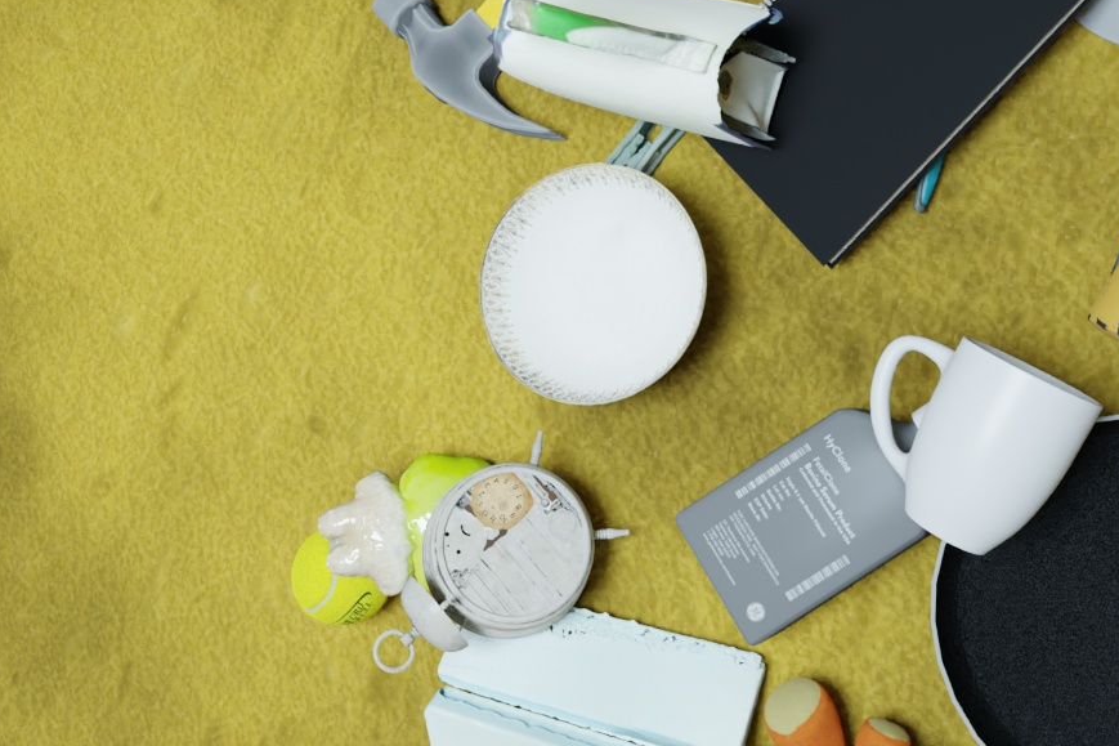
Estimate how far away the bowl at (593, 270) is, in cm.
71.6
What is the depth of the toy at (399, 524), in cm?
74.3
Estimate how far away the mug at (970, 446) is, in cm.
58.5
